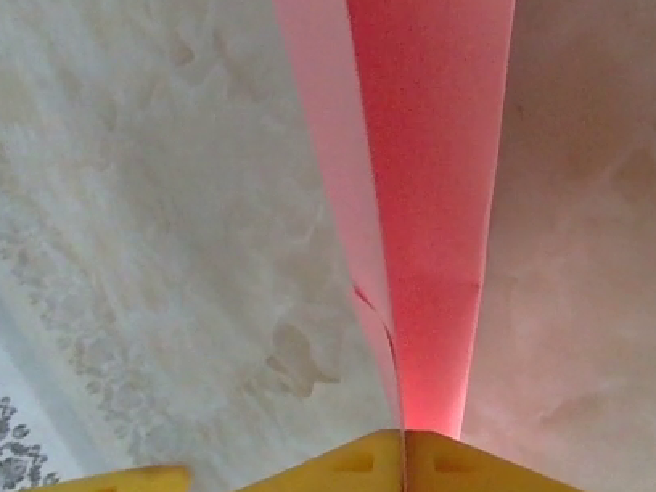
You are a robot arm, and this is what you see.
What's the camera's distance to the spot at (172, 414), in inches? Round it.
Somewhere near 15 in.
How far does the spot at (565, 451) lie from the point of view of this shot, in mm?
143 mm or so.
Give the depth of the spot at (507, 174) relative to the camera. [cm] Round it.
12 cm.
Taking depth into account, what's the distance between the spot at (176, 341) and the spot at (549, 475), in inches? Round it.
~8 in
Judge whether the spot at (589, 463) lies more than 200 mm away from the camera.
Nope.
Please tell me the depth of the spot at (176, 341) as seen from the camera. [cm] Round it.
Roughly 32 cm from the viewpoint.
